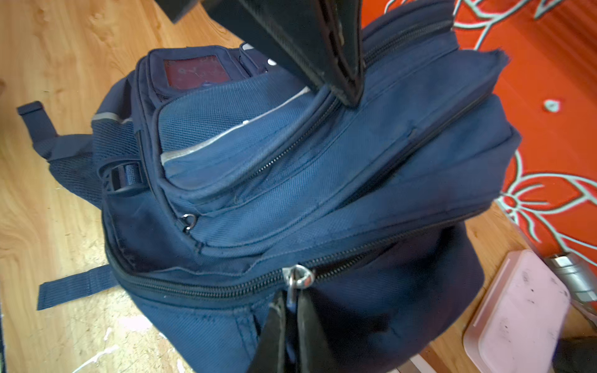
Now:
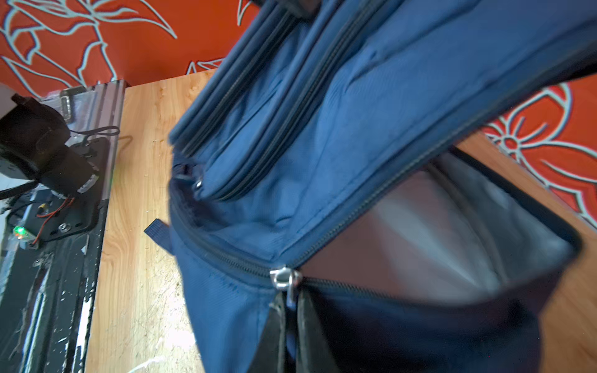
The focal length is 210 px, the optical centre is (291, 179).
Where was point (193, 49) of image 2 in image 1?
out of view
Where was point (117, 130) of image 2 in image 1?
out of view
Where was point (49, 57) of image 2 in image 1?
out of view
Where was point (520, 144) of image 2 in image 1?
hidden
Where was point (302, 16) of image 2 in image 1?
moved
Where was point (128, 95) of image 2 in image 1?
out of view
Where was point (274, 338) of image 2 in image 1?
on the gripper
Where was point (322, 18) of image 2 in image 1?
moved
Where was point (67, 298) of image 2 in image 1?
out of view
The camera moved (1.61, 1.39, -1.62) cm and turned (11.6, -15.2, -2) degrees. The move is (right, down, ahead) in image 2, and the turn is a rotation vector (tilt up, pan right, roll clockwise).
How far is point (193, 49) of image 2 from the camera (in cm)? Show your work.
Same point in image 1: out of view, so can't triangulate
Estimated depth ≈ 56.9 cm
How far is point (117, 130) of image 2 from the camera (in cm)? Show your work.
Same point in image 1: out of view, so can't triangulate
Estimated depth ≈ 45.6 cm
